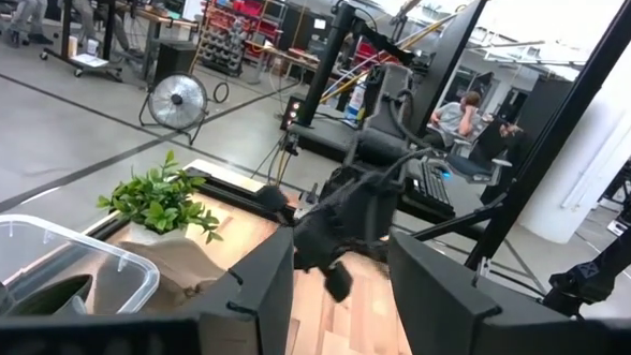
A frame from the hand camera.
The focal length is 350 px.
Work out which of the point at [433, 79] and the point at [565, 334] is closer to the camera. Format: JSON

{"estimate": "point at [565, 334]"}

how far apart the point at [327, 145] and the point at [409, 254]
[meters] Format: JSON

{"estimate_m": 1.049}

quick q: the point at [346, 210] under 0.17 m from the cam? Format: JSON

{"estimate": false}

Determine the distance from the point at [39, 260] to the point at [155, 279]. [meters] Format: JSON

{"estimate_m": 0.144}

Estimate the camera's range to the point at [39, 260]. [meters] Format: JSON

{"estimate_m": 0.366}

